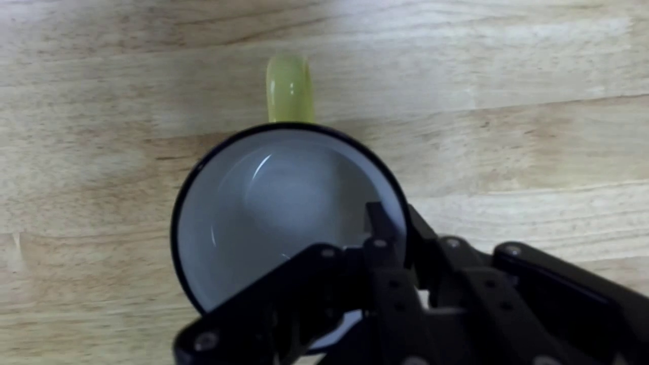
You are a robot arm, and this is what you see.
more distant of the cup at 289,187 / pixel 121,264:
pixel 121,264
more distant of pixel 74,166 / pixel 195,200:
pixel 74,166
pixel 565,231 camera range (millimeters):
234
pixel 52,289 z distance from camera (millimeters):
242
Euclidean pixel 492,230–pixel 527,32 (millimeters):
119
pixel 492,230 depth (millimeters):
234
